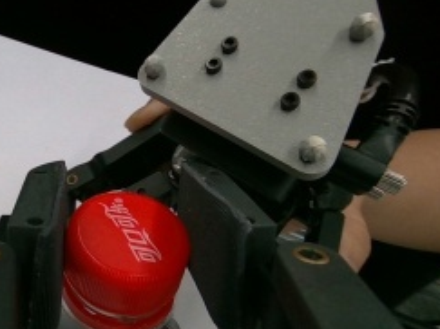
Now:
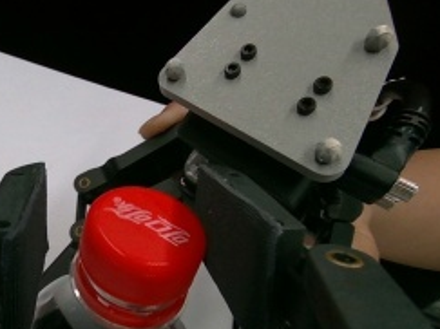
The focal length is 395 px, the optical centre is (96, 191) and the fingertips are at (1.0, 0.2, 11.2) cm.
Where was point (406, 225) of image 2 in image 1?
[399, 206]
